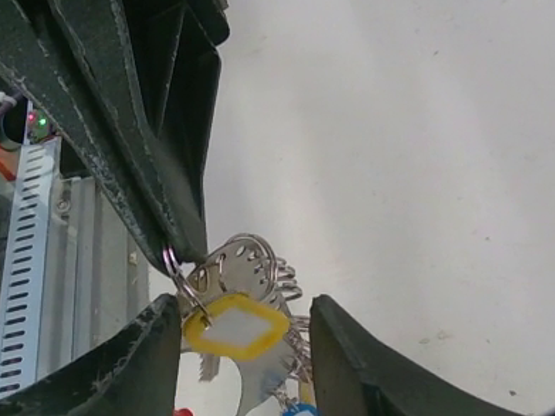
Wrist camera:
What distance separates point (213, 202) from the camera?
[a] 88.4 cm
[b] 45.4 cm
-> b
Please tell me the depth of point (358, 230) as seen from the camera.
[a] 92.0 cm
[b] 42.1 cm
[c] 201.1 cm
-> b
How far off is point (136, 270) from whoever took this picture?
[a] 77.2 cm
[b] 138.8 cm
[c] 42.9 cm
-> c
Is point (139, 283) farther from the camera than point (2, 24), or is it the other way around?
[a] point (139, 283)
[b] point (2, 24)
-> a
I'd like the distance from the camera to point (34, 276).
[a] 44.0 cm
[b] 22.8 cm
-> a
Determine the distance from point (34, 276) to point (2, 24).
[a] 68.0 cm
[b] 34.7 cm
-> b
